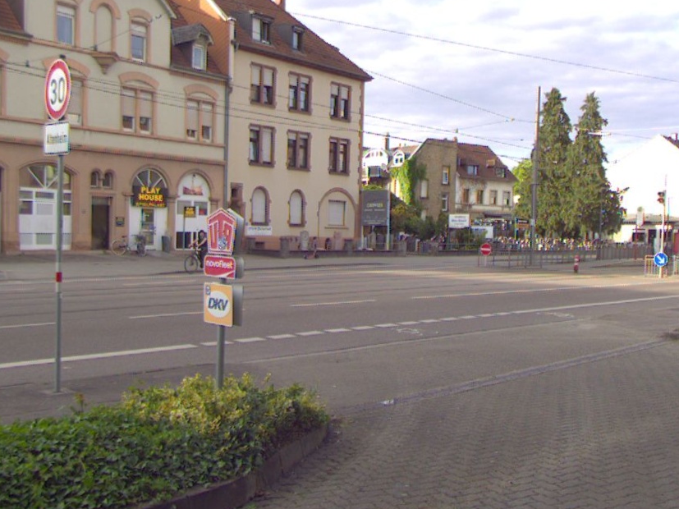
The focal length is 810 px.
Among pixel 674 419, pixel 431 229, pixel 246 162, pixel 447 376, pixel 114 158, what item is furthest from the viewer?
pixel 431 229

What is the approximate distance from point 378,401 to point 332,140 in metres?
44.7

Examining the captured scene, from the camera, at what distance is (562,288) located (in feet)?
80.9

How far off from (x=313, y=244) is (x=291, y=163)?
5601 millimetres

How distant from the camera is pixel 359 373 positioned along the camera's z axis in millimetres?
9861

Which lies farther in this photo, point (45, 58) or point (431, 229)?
point (431, 229)

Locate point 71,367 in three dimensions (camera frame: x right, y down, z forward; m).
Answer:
(-3.38, 1.36, 10.09)

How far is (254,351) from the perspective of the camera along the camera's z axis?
11.7 meters

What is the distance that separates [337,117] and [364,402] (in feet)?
148

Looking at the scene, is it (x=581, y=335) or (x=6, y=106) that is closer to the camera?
(x=581, y=335)

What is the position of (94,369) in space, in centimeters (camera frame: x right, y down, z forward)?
(-284, 129, 930)

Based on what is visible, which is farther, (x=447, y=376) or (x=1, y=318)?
(x=1, y=318)

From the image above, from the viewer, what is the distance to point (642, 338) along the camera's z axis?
1324cm

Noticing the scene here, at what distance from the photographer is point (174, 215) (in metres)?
42.5

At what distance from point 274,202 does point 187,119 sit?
7.70 m

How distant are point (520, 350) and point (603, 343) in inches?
65.7

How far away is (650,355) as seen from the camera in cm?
1143

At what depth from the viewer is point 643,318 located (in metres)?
17.0

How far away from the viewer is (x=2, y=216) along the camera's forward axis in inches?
1375

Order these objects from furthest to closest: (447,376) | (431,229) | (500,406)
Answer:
(431,229) > (447,376) > (500,406)

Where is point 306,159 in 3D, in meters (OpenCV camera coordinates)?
(-2.06, -5.60, 49.99)

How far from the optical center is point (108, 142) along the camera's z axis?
1524 inches

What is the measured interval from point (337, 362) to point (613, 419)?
4087 millimetres
